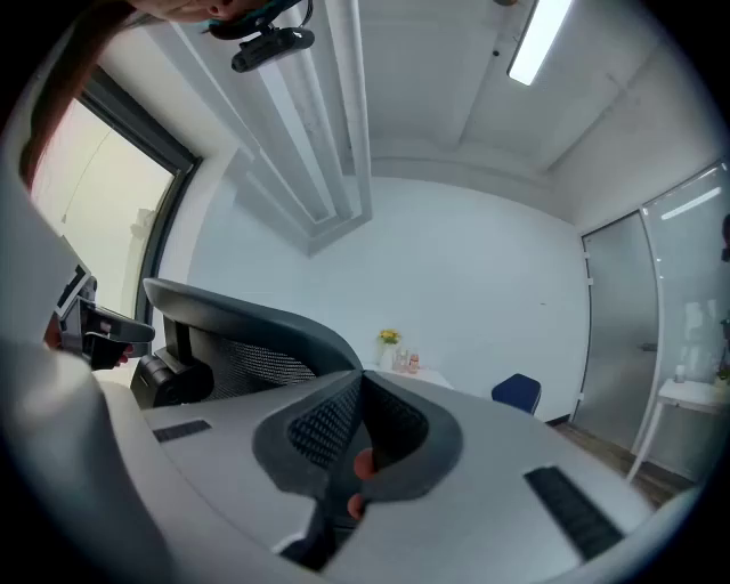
What's the z-distance of pixel (483, 194) from the camera in metres? A rough figure will do.
Answer: approx. 1.5 m
What's the as-the-crow-flies distance from pixel (456, 374) to pixel (375, 357) in metres? A rough figure will do.
Answer: approx. 0.7 m
how far away is pixel (270, 228) from the camera in this shot
Give it in metres. A rough figure will do.
Answer: approx. 0.9 m
From the camera, how far is pixel (456, 374) in metres? A rough figure will do.
Answer: approx. 1.2 m
does the camera sit more than 3 m from pixel (414, 292)
Answer yes or no.
Answer: no
how far pixel (351, 322) from pixel (414, 292)
Give it in metres. A rough figure will do.
Answer: approx. 0.6 m
Say the depth of pixel (351, 322). Give it in metres. A rough figure will do.
Answer: approx. 1.4 m
